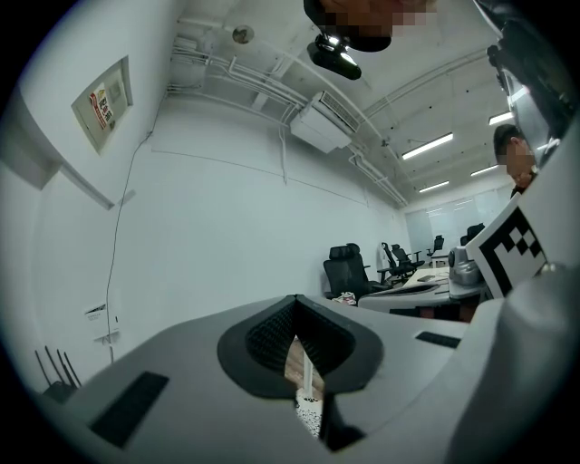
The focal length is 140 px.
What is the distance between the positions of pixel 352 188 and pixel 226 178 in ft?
8.280

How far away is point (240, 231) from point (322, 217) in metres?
1.206

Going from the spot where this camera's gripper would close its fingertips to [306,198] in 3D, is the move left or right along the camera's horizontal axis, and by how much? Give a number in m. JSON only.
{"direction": "right", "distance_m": 0.197}

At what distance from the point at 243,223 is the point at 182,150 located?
0.992 m

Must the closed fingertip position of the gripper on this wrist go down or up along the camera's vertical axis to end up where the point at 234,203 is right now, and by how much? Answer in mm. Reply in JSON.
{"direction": "up", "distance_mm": 330}

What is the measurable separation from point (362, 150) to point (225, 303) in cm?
321.3

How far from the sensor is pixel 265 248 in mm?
1406

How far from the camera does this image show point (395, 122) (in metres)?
2.009

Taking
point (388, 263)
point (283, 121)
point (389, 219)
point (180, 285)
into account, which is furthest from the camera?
point (389, 219)

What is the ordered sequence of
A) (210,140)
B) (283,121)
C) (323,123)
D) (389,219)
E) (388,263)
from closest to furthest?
(210,140) → (323,123) → (283,121) → (388,263) → (389,219)

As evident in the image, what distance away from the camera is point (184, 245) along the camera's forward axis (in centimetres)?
97.8

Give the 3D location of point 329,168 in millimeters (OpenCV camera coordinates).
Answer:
(699, -1188, 2403)

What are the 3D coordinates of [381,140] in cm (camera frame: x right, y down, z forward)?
(154.1, -155.3, 185.8)

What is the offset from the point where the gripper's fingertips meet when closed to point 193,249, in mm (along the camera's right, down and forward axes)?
(-850, 106, 907)

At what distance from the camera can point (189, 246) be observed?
3.290ft

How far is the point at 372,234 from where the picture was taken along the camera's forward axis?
2.904 m

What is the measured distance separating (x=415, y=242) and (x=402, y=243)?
0.869 meters

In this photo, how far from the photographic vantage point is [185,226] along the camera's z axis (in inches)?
39.62

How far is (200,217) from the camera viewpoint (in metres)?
1.094

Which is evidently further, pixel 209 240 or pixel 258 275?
pixel 258 275

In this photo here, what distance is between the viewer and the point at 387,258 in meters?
2.952

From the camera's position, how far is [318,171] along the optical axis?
7.152 ft

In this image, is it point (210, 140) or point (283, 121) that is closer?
point (210, 140)

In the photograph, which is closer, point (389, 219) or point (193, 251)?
point (193, 251)

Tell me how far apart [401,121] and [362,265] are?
121.42 inches

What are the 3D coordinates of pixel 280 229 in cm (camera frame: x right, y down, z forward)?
(-13.5, -1.5, 155.6)

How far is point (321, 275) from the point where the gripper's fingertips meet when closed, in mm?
1809
